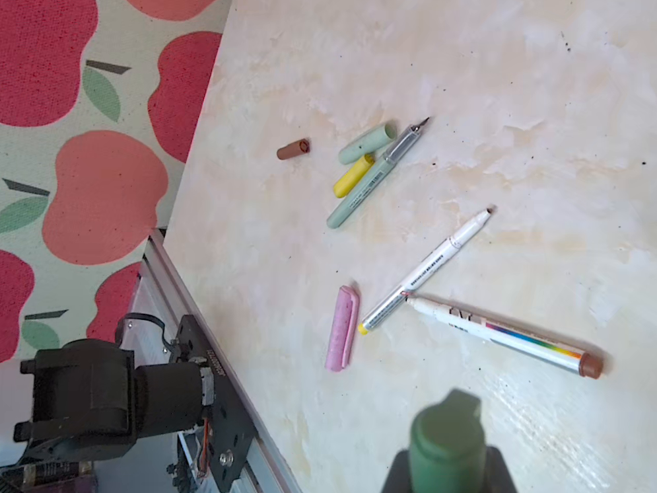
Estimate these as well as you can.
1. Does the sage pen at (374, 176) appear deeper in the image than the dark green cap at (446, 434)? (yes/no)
yes
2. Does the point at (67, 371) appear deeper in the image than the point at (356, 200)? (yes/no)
yes
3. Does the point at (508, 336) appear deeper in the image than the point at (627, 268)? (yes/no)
yes
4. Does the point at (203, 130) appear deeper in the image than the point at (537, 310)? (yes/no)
yes
